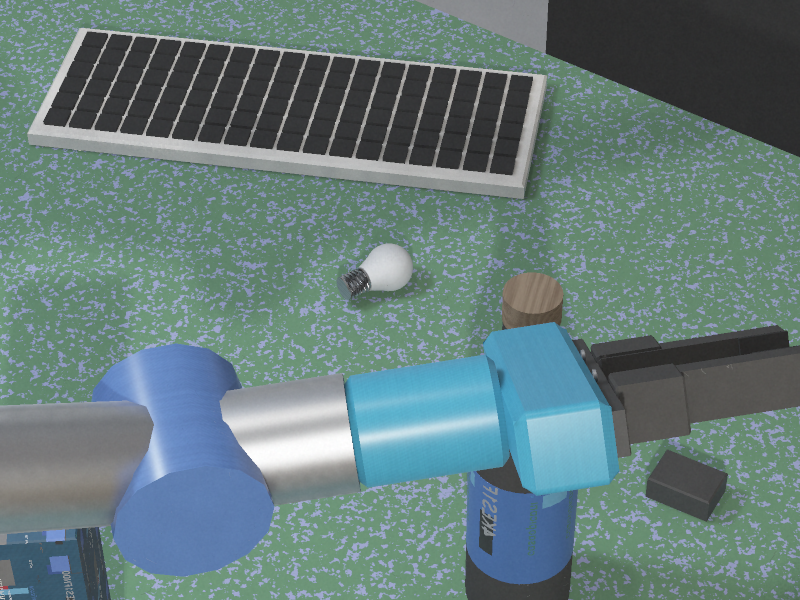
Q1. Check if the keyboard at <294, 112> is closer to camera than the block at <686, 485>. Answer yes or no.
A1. No

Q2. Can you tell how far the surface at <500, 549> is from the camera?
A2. 3.6ft

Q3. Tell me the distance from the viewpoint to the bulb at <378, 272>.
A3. 4.3ft

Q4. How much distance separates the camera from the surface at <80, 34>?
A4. 5.0ft

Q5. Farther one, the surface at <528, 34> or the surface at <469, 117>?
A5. The surface at <528, 34>

